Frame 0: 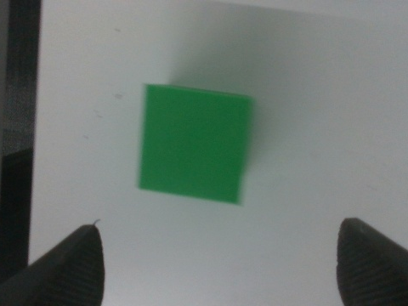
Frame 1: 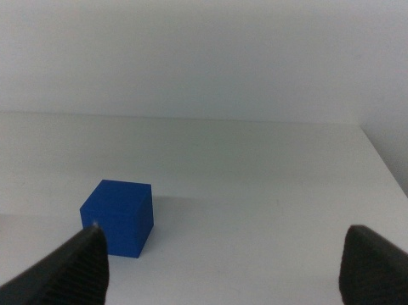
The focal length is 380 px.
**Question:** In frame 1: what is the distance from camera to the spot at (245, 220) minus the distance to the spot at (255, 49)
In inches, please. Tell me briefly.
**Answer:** Estimated -7.0 in.

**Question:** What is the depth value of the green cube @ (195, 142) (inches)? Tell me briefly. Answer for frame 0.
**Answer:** 7.2 in from the camera.

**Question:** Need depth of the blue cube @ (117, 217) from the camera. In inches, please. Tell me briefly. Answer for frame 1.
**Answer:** Roughly 13.2 in.

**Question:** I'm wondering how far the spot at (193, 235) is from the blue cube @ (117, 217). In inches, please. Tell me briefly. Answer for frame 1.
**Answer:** Roughly 3.4 in in a straight line.

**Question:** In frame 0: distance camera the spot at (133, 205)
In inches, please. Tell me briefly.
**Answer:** Around 9.7 in.

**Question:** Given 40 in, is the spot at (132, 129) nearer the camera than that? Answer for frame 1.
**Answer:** Yes

